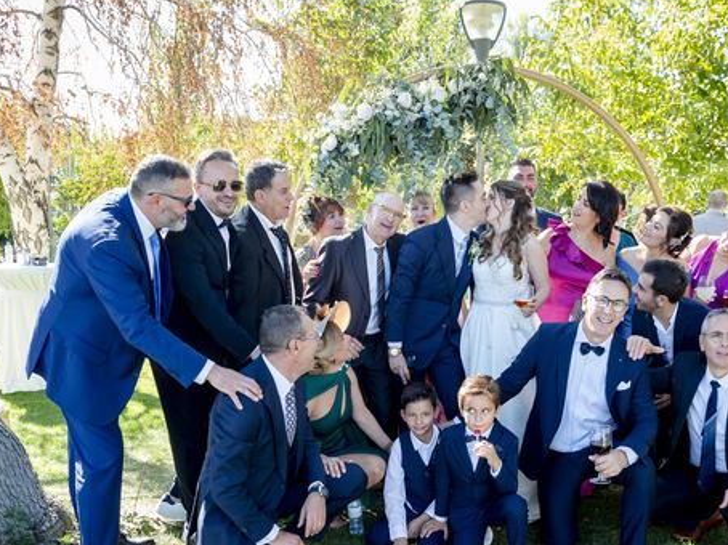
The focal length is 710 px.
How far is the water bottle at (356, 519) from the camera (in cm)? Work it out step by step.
Opposite edges: (355, 499), (355, 535)
True size ~ 22.1 cm
Apparent size = 535 - 499 = 36 px
Distance from the camera = focal length * true size / apparent size = 710 * 22.1 / 36 = 435.9 cm
